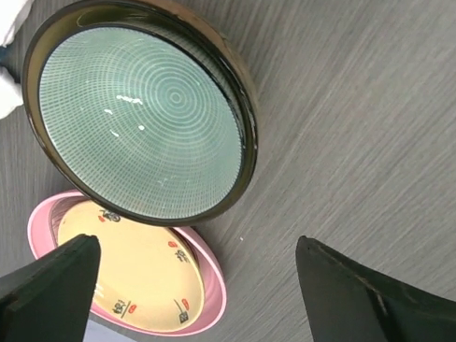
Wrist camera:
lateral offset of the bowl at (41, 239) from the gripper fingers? 15.2 centimetres to the left
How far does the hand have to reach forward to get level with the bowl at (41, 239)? around 11.1 centimetres
